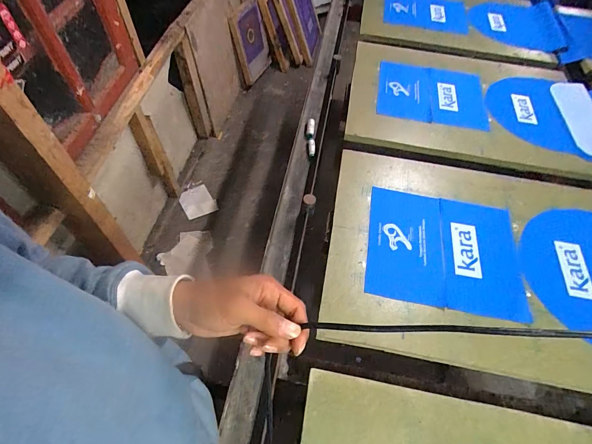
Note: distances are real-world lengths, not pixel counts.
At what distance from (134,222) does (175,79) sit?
2.344ft

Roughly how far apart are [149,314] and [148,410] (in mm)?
86

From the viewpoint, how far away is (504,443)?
480 millimetres

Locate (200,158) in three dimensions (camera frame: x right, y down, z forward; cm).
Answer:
(-49.3, -32.9, 172.1)

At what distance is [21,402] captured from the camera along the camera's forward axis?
0.187 metres

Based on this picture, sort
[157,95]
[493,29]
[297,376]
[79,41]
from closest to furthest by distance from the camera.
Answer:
1. [297,376]
2. [79,41]
3. [493,29]
4. [157,95]

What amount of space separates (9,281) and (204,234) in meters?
1.382

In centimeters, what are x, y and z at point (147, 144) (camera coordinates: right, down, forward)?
(-57.9, -30.4, 129.5)

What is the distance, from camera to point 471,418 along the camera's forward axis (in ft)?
1.630

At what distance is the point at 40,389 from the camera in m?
0.203

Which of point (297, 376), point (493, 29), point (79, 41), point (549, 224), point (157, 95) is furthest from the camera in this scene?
point (157, 95)

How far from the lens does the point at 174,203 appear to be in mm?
1571

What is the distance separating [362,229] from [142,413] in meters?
0.492

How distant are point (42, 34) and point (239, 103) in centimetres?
118.4

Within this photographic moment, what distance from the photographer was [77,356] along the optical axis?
9.41 inches

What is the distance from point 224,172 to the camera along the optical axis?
1718 mm

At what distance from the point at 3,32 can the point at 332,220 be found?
2.739ft

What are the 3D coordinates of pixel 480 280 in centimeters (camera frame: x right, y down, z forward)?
(34.8, 11.1, 62.6)

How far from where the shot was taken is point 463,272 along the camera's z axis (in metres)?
0.638

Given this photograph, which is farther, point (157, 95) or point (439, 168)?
point (157, 95)

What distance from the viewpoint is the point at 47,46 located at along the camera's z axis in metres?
0.851

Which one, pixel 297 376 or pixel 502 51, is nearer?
pixel 297 376

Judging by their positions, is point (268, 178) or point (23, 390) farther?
point (268, 178)
